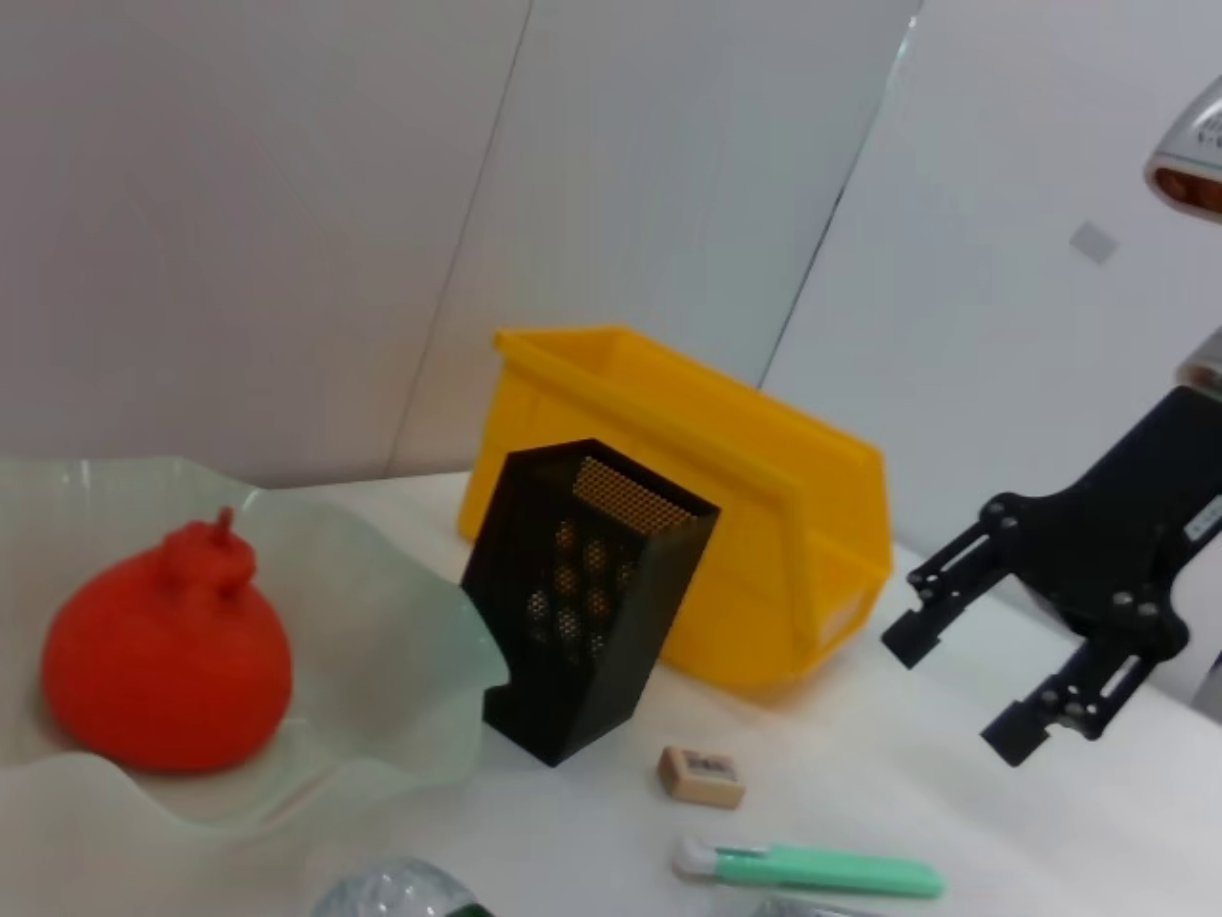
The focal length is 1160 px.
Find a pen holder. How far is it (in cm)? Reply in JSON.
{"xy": [583, 595], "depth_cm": 46.0}
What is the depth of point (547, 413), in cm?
60.3
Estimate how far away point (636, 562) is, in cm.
44.6
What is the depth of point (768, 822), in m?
0.496
